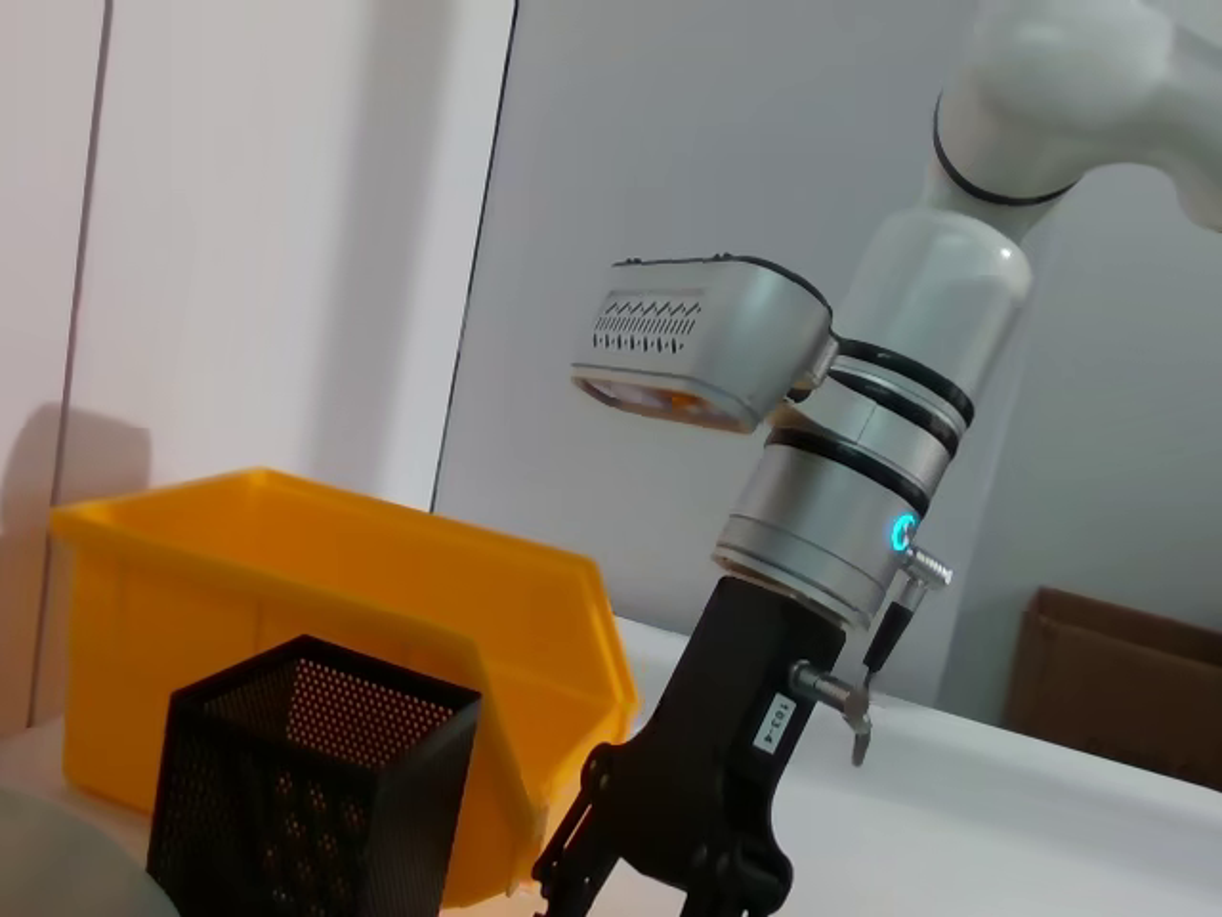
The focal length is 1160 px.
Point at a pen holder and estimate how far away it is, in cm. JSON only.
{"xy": [306, 784], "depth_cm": 33.6}
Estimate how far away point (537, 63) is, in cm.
85.9
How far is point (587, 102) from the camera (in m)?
0.86
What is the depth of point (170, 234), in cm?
54.1
